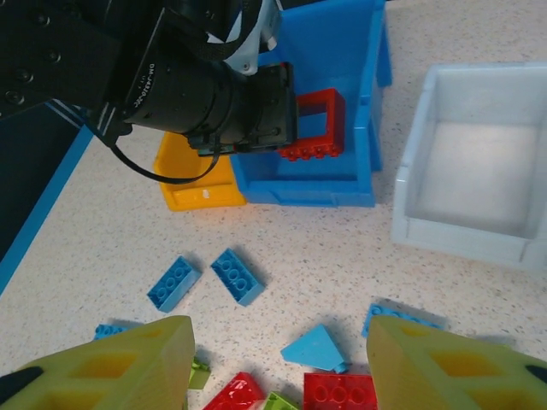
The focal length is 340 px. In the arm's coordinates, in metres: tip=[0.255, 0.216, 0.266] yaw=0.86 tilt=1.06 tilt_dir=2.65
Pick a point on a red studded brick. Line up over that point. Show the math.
Red studded brick: pixel (340, 392)
Going straight down, the gripper lands at: (387, 387)
Error right in the image: about -0.038 m
Error up in the image: about -0.004 m
Image right, in the arm's axes = (cos(yaw), sin(yaw)) = (cos(0.86), sin(0.86)) = (0.652, 0.758)
Image up, in the arm's axes = (-sin(yaw), cos(yaw)) = (-0.758, 0.652)
Move = error right * image right + error up * image up = -0.038 * (0.652, 0.758) + (-0.004) * (-0.758, 0.652) = (-0.022, -0.031) m
Target = tip + move = (0.255, 0.216) + (-0.022, -0.031) = (0.233, 0.185) m
Length of the move = sqrt((-0.022)^2 + (-0.031)^2) = 0.038 m
Lined up before moving (within 0.02 m)? 0.038 >= 0.02, so no
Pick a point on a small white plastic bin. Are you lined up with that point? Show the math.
Small white plastic bin: pixel (410, 201)
Going straight down, the gripper lands at: (387, 387)
Error right in the image: about 0.054 m
Error up in the image: about 0.156 m
Image right, in the arm's axes = (cos(yaw), sin(yaw)) = (cos(0.86), sin(0.86)) = (0.652, 0.758)
Image up, in the arm's axes = (-sin(yaw), cos(yaw)) = (-0.758, 0.652)
Move = error right * image right + error up * image up = 0.054 * (0.652, 0.758) + 0.156 * (-0.758, 0.652) = (-0.083, 0.143) m
Target = tip + move = (0.255, 0.216) + (-0.083, 0.143) = (0.172, 0.359) m
Length of the move = sqrt((-0.083)^2 + 0.143^2) = 0.165 m
Lined up (within 0.02 m)? 0.165 >= 0.02, so no
